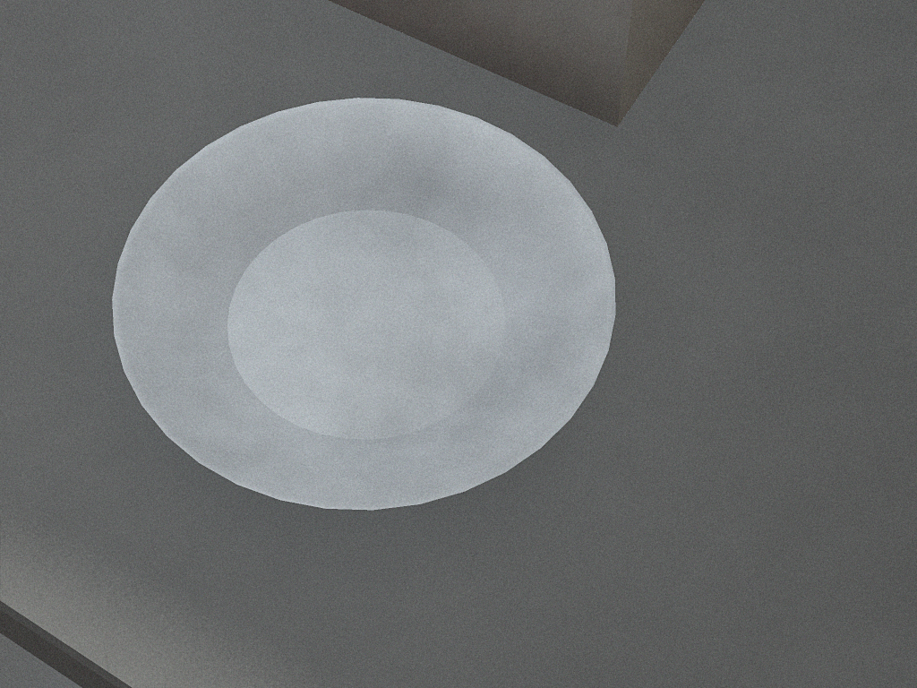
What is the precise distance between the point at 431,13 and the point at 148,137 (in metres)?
0.12

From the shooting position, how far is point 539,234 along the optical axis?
0.69 meters

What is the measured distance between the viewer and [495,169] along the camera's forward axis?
0.71 m

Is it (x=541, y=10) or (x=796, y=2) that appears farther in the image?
(x=796, y=2)

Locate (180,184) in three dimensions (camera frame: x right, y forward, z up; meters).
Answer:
(-0.102, 0.694, 0.058)

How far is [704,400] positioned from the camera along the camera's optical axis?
2.201ft

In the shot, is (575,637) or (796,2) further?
(796,2)

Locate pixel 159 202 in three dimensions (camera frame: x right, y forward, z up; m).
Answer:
(-0.108, 0.689, 0.051)

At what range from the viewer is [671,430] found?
0.66m

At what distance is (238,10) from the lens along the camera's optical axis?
77.3 centimetres

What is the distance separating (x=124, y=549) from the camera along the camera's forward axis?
637 millimetres

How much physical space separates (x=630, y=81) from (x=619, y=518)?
18.1 cm

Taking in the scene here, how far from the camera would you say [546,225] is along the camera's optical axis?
69.3cm

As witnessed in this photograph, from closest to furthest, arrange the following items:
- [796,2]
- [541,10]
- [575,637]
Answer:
[575,637], [541,10], [796,2]

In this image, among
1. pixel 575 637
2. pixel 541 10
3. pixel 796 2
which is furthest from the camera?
pixel 796 2

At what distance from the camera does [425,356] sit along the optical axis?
0.68m

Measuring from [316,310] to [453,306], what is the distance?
0.162ft

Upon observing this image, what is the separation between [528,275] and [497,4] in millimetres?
110

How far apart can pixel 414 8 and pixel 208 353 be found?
172mm

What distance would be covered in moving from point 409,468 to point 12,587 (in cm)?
13.7

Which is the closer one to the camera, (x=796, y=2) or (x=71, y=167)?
(x=71, y=167)

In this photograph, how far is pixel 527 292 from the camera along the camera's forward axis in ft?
2.25

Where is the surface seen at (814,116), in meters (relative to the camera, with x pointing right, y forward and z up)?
(0.139, 0.744, 0.089)
